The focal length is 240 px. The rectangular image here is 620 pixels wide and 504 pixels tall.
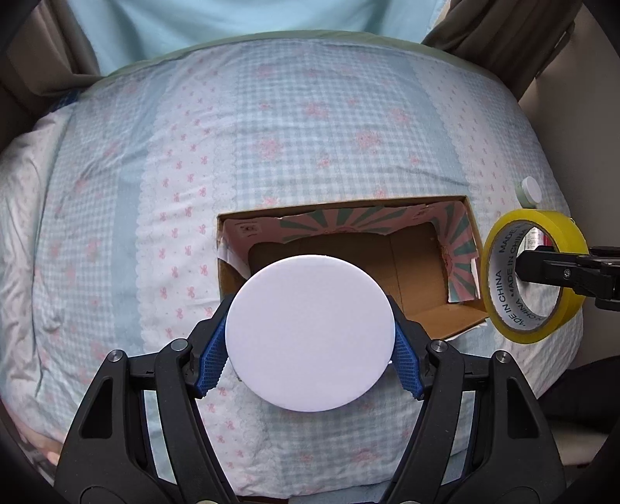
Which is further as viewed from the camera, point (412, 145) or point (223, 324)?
point (412, 145)

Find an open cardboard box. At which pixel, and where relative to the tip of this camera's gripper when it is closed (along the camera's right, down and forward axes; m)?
(422, 271), offset (0.173, 0.018, 0.205)

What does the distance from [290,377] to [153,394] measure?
1.174 ft

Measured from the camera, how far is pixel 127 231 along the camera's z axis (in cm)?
31.6

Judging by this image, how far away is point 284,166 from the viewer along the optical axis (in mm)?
362

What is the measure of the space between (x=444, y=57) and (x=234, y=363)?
34.01 inches

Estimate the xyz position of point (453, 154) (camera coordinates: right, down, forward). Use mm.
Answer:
(290, -168, 399)

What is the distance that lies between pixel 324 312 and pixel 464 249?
284 millimetres

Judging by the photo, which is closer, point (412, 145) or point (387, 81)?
point (412, 145)

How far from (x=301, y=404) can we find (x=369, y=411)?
0.292 metres

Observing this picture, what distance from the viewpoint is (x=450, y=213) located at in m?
0.301

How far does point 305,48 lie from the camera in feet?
1.428

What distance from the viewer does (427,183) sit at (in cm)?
37.8

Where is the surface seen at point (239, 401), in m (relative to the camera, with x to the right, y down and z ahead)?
(-0.102, 0.237, 0.272)

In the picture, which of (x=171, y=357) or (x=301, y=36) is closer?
(x=171, y=357)

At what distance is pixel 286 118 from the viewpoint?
38.6 cm

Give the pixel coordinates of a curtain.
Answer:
[232,23]

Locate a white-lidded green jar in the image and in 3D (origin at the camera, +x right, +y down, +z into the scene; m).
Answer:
[310,333], at (0.000, 0.037, 0.086)

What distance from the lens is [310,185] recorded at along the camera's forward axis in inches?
14.09

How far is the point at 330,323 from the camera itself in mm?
87
